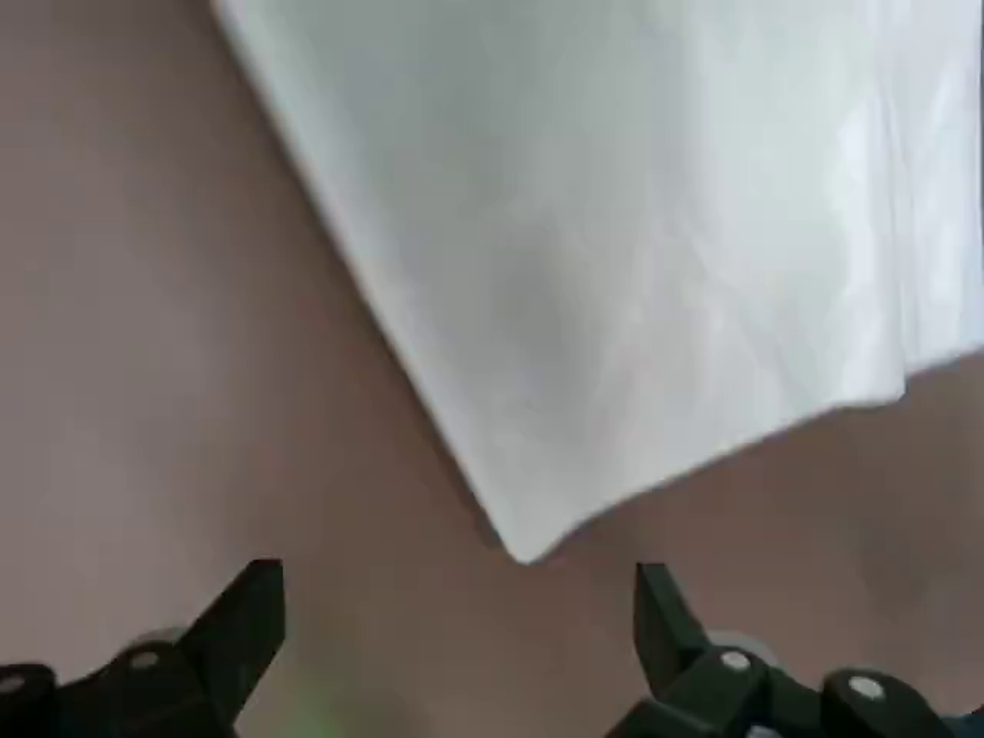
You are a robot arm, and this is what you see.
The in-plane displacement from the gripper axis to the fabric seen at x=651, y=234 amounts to 10.3 centimetres right and 11.2 centimetres up.
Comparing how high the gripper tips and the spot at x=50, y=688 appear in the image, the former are higher.
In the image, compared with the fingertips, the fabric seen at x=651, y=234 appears higher.
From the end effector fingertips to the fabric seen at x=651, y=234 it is 28.2 centimetres.
